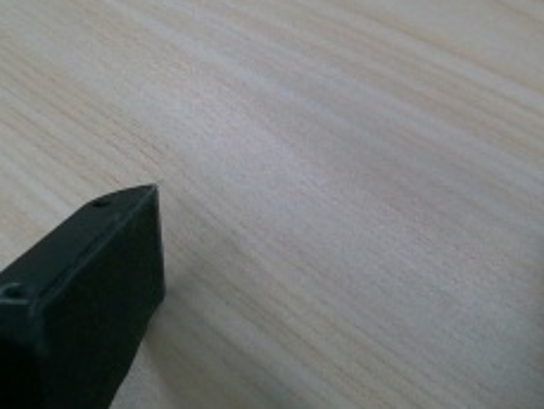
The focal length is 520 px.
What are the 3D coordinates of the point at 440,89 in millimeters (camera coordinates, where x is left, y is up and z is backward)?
(-41, 28, -121)

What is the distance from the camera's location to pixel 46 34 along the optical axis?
5.47 inches

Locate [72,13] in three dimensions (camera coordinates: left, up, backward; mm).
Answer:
(53, 51, -142)

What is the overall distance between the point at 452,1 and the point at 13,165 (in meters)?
0.12

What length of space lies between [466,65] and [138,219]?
0.09m

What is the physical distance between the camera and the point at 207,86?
127 mm

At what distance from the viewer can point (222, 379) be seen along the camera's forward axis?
9.9 centimetres

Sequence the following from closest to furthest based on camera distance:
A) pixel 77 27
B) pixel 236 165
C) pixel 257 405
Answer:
pixel 257 405 → pixel 236 165 → pixel 77 27

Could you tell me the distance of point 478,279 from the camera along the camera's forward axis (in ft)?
0.33

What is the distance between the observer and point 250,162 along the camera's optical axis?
0.385 ft

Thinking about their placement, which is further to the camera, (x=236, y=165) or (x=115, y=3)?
(x=115, y=3)

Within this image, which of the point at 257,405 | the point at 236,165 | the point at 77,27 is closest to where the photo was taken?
the point at 257,405

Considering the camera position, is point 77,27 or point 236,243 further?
point 77,27

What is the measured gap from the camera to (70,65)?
0.13 m

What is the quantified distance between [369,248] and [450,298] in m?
0.02

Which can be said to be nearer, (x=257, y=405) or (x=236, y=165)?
(x=257, y=405)

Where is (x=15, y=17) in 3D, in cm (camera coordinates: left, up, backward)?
(6.8, 5.0, -14.2)

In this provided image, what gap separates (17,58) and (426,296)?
0.12m

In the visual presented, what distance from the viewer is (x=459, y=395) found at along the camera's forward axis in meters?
0.09

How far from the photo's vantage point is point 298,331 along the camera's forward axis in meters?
0.10

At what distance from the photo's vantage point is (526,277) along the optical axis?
0.330 feet
